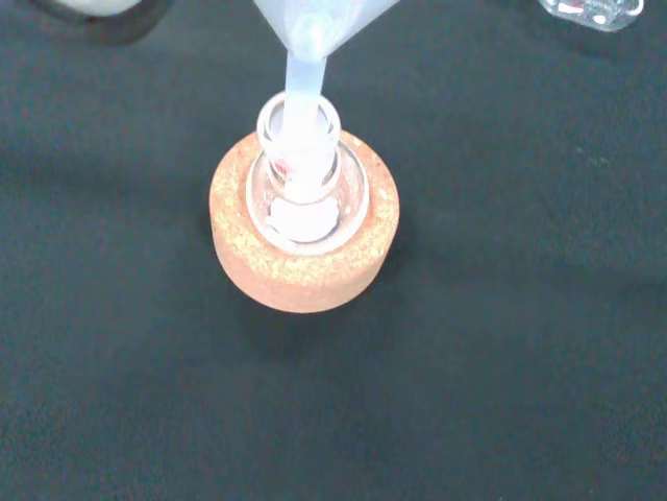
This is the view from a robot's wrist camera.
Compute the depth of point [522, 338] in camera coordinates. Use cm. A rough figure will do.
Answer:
Close to 28 cm.
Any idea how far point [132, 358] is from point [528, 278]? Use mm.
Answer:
About 176 mm.
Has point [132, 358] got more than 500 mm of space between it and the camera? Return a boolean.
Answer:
False
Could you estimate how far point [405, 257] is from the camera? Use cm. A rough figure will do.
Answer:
29 cm.
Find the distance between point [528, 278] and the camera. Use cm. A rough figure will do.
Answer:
29 cm or so.
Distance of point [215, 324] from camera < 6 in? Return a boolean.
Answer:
False
